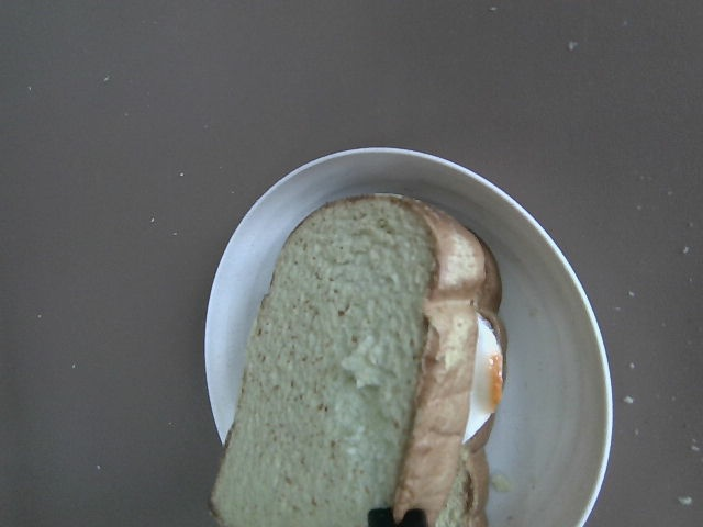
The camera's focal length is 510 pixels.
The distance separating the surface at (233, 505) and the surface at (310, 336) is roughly 7.3 centimetres.
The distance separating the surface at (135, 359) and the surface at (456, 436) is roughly 28.9 centimetres.
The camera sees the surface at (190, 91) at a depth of 32.0 centimetres.
